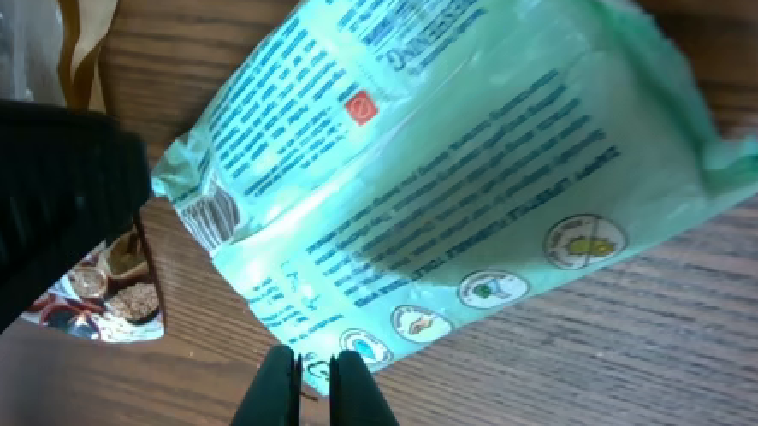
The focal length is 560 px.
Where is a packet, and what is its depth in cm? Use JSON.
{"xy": [454, 144], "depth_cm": 9.6}
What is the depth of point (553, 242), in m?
0.093
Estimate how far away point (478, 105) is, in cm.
9.2
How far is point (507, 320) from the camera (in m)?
0.136
